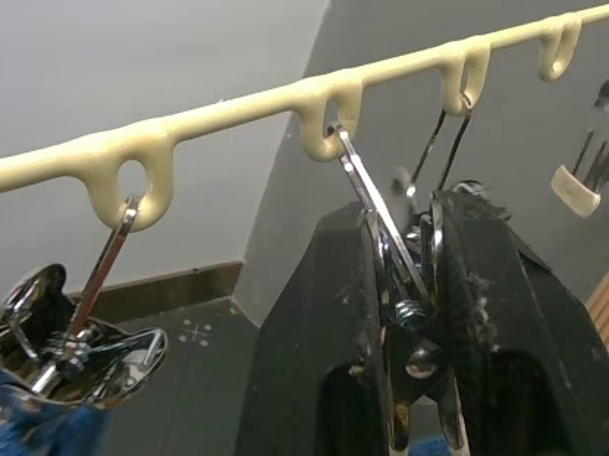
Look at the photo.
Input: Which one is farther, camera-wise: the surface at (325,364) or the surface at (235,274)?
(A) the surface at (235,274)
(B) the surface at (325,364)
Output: (A) the surface at (235,274)
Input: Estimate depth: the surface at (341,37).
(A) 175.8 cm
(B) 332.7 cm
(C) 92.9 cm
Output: (C) 92.9 cm
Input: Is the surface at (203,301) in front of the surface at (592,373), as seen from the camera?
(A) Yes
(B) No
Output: (B) No
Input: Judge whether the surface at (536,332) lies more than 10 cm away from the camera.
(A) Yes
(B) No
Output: (B) No
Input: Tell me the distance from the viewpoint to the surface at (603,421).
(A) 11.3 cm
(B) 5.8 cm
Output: (B) 5.8 cm
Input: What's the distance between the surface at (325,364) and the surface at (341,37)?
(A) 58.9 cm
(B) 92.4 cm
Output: (B) 92.4 cm
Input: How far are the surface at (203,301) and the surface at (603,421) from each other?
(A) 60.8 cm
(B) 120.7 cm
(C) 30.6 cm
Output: (B) 120.7 cm
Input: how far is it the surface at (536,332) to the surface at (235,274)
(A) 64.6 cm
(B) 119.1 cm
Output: (B) 119.1 cm
